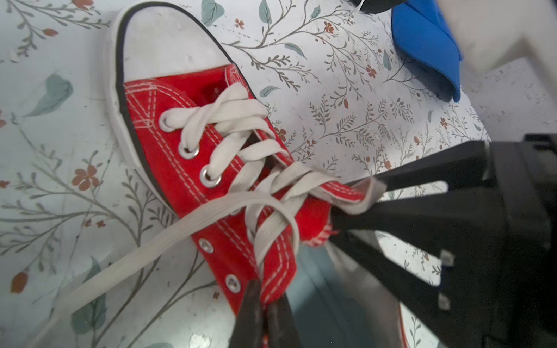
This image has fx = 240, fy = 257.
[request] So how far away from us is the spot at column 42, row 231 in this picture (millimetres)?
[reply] About 108 millimetres
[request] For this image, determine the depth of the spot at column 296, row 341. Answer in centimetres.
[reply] About 6.7 centimetres
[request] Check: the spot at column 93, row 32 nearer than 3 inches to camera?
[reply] No
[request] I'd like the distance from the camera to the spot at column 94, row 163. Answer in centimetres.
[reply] About 12.3 centimetres
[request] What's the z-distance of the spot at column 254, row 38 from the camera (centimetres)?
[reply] About 20.4 centimetres
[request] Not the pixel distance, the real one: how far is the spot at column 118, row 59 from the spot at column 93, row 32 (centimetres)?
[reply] About 2.9 centimetres
